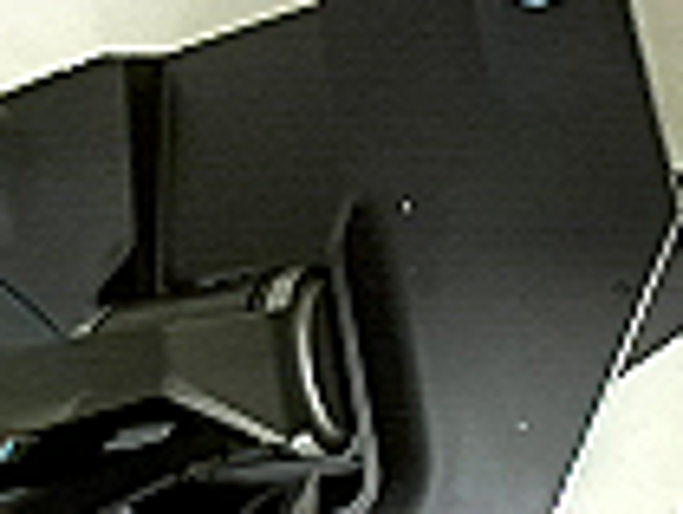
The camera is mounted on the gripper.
the point at 660,322 depth from viewpoint = 0.370 m.
Distance (the point at 400,322, the point at 484,113) = 0.160 m.
which nearer the point at 393,81 vs the point at 640,335 = The point at 640,335.
